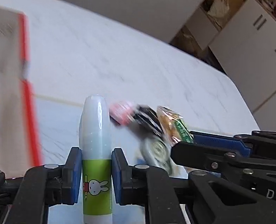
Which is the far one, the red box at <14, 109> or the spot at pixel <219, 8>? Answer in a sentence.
As for the red box at <14, 109> and the spot at pixel <219, 8>, the farther away is the spot at pixel <219, 8>.
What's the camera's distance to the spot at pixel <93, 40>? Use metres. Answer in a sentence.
Relative to the camera, the spot at pixel <93, 40> sits at a depth of 0.536 meters.
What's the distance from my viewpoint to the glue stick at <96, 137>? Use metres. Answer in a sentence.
The glue stick at <96, 137> is at a depth of 0.144 meters.
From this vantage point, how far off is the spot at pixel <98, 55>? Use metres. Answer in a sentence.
In camera coordinates, the spot at pixel <98, 55> has a depth of 0.509 meters.
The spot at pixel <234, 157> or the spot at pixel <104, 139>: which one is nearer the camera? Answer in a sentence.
Comparing how far the spot at pixel <234, 157> and the spot at pixel <104, 139> are from the camera, the nearer is the spot at pixel <104, 139>.
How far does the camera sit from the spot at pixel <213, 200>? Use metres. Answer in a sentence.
The camera sees the spot at pixel <213, 200> at a depth of 0.079 meters.
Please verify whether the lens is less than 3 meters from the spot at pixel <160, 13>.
yes
